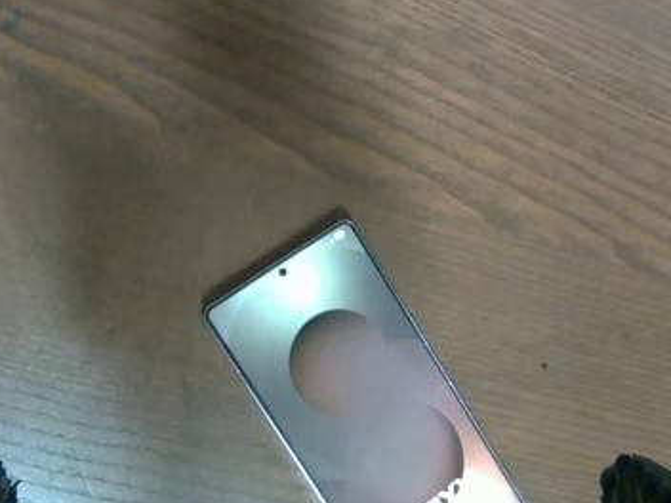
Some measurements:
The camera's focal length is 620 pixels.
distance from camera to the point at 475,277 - 305 mm
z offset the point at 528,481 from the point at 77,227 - 53 mm
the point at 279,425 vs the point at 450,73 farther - the point at 450,73
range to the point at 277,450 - 260 mm
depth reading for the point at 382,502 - 263 mm
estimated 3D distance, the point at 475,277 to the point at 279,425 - 120 mm
